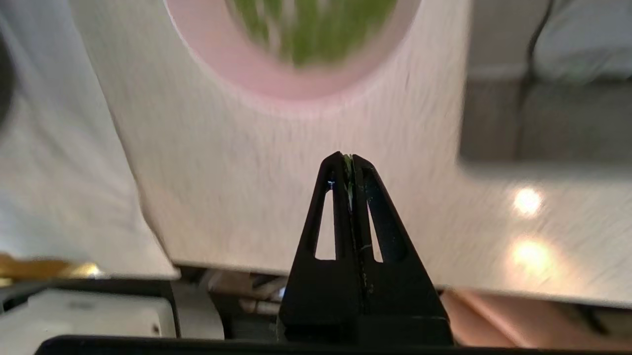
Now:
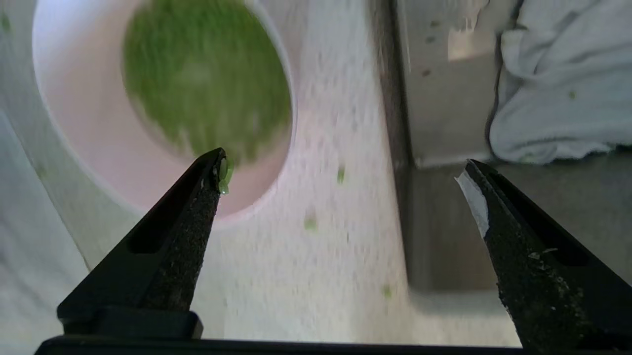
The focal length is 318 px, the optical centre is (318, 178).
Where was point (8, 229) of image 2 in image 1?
[27, 60]
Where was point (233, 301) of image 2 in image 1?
[268, 159]
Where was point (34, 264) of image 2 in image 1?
[54, 106]
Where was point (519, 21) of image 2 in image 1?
out of view
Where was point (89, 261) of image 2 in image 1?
[114, 106]
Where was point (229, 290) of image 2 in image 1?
[265, 144]
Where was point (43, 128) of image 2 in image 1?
out of view
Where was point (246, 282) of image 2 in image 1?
[285, 134]
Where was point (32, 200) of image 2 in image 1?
[56, 23]
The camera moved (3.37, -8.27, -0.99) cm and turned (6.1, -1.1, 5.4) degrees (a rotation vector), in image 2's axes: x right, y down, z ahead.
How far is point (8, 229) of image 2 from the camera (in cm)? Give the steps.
Same point in image 1: (27, 60)
Lens distortion: small
Without the rotation = (27, 60) rotated by (-6.1, 1.1, -5.4) degrees = (38, 125)
Parallax in y = 125 - 229 = -104 px
Pixels from centre = 125 - 178 = -53 px
Depth = (focal length * move down - pixels from centre * move ahead) / parallax = (318 * (-8.27) - (-53) * (-0.99)) / (-104) = (-2629.86 - 52.47) / (-104) = -2682.33 / (-104) = 25.8 cm
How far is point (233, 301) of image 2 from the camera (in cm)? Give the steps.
Same point in image 1: (268, 159)
Lens distortion: small
Without the rotation = (268, 159) rotated by (-6.1, 1.1, -5.4) degrees = (274, 197)
Parallax in y = 197 - 301 = -104 px
Pixels from centre = 197 - 178 = 19 px
Depth = (focal length * move down - pixels from centre * move ahead) / parallax = (318 * (-8.27) - 19 * (-0.99)) / (-104) = (-2629.86 - (-18.81)) / (-104) = -2611.05 / (-104) = 25.1 cm
